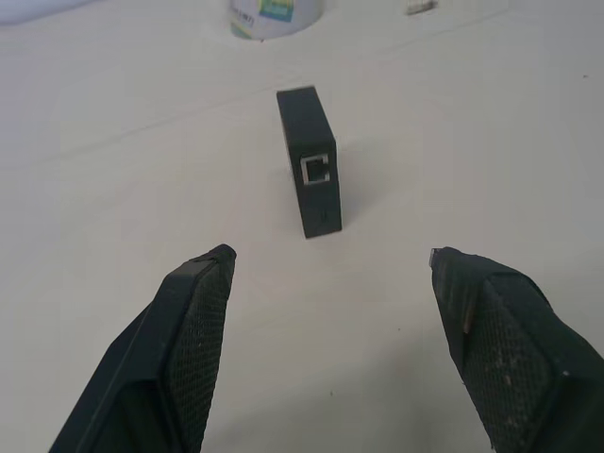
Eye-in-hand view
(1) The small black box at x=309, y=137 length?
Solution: 6.7cm
